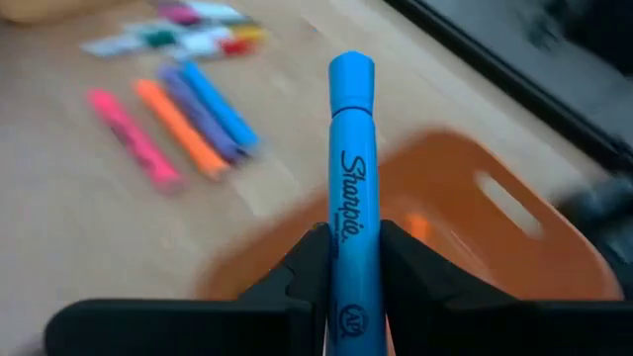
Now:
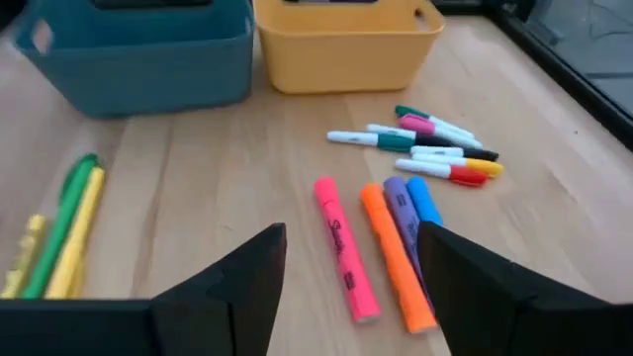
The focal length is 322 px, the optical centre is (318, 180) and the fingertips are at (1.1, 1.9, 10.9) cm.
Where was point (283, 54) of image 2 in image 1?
out of view
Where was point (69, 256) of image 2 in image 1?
out of view
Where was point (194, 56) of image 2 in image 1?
out of view
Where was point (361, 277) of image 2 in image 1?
[155, 157]
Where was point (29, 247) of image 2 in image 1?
out of view
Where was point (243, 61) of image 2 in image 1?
out of view
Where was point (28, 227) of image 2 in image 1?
out of view
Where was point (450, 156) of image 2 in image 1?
[215, 33]
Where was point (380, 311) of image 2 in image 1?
[179, 176]
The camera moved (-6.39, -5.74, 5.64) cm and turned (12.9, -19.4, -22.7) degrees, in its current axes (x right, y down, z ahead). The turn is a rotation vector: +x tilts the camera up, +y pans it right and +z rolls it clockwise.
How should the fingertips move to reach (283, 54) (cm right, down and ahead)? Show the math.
Match in image 1: out of view, so can't triangulate
Estimated depth ≈ 32.8 cm
Right of the camera = (x - centre x) · depth / focal length = (283 - 318) · 32.8 / 322 = -3.6 cm
Down from the camera = (y - centre y) · depth / focal length = (54 - 180) · 32.8 / 322 = -12.8 cm
From the fingertips = (right, down, depth) - fingertips = (-3.6, -12.8, 32.8) - (1.1, 1.9, 10.9) = (-4.7, -14.7, 21.9) cm
Would closing now pinch that exact spot? no
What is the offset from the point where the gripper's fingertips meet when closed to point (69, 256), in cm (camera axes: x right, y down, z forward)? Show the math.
Match in image 1: out of view, so can't triangulate
Estimated depth ≈ 22.1 cm
Right of the camera ≈ -17.3 cm
Down from the camera ≈ 5.3 cm
From the fingertips = (right, down, depth) - fingertips = (-17.3, 5.3, 22.1) - (1.1, 1.9, 10.9) = (-18.4, 3.4, 11.2) cm
Would closing now pinch that exact spot? no
